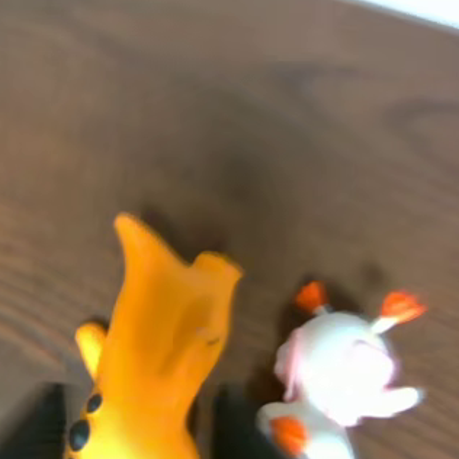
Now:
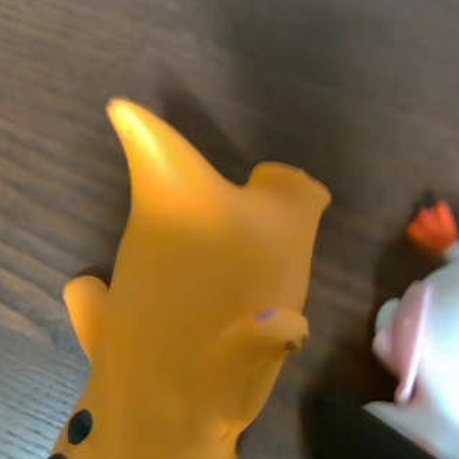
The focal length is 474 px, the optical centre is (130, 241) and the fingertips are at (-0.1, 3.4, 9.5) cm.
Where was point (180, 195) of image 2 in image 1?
[154, 273]
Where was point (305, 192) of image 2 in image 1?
[224, 270]
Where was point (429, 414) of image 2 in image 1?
[300, 405]
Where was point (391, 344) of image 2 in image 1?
[283, 368]
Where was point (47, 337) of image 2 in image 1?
[62, 368]
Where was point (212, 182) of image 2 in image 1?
[172, 265]
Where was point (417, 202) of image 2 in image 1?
[301, 281]
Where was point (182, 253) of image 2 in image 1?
[154, 303]
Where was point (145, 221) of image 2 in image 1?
[133, 288]
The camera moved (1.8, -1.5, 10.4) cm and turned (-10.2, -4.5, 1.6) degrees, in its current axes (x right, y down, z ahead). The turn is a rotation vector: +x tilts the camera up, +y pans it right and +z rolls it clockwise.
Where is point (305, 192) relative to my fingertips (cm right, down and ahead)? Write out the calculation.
Same point in image 1: (224, 270)
Lens distortion: small
Corrected for the turn = (224, 270) rotated by (10.2, 4.5, -1.6) degrees = (264, 182)
Disparity in x = 264 - 305 = -41 px
Pixels from centre = 264 - 130 = 134 px
Depth = (focal length × move right - pixels from centre × move ahead) / disparity = (474 × 1.8 - 134 × 10.4) / (-41) = (853.2 - 1393.6) / (-41) = -540.4 / (-41) = 13.2 cm
Right of the camera = (x - centre x) × depth / focal length = (305 - 130) × 13.2 / 474 = 4.9 cm
Down from the camera = (y - centre y) × depth / focal length = (192 - 241) × 13.2 / 474 = -1.4 cm
Offset = (right, down, depth) - fingertips = (4.9, -1.4, 13.2) - (-0.1, 3.4, 9.5) = (5.0, -4.8, 3.7) cm
Between the fingers? no
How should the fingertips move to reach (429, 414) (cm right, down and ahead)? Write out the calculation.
Same point in image 1: (300, 405)
Lens distortion: small
Corrected for the turn = (300, 405) rotated by (10.2, 4.5, -1.6) degrees = (338, 314)
Disparity in y = 314 - 414 = -100 px
Pixels from centre = 314 - 241 = 73 px
Depth = (focal length × move down - pixels from centre × move ahead) / disparity = (474 × (-1.5) - 73 × 10.4) / (-100) = (-711 - 759.2) / (-100) = -1470.2 / (-100) = 14.7 cm
Right of the camera ≈ 9.4 cm
Down from the camera ≈ 5.5 cm
Offset = (right, down, depth) - fingertips = (9.4, 5.5, 14.7) - (-0.1, 3.4, 9.5) = (9.5, 2.1, 5.2) cm
Between the fingers? no
